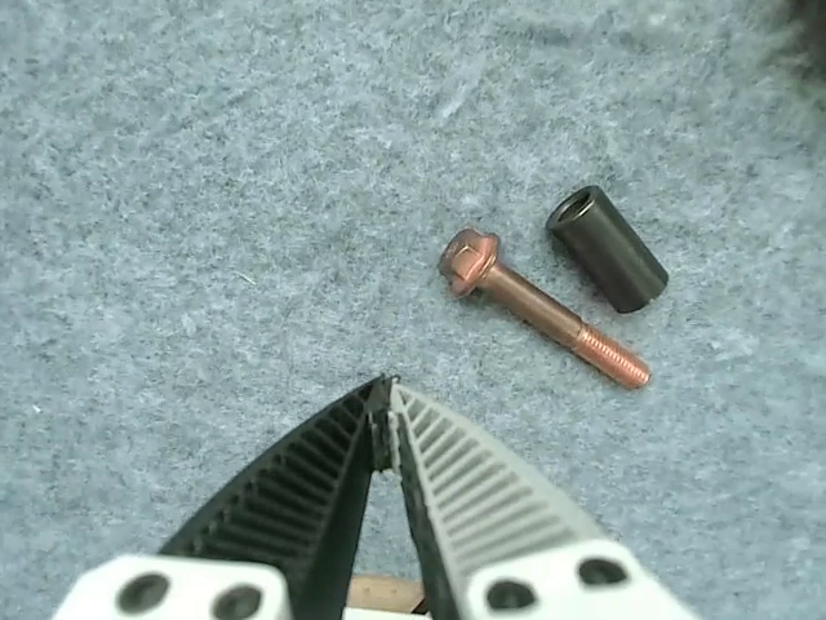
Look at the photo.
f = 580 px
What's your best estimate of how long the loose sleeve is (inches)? Looks like 1.5 inches.
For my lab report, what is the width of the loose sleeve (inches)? Around 0.7 inches across.
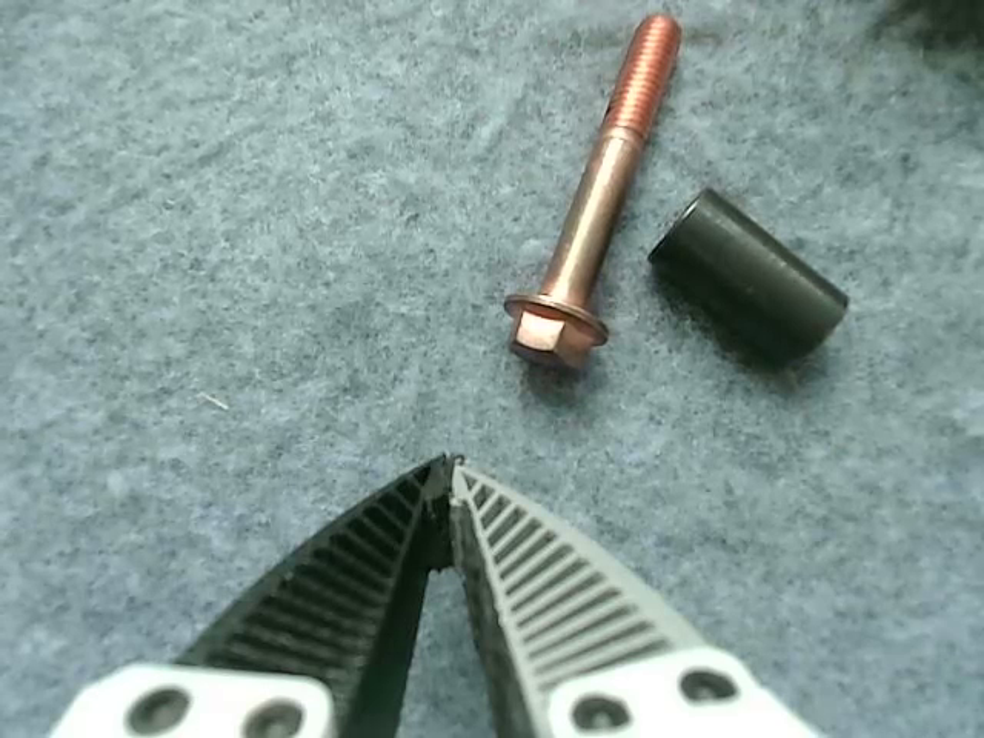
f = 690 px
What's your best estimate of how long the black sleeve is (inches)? Looks like 1.4 inches.
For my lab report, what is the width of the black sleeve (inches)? Around 0.7 inches across.
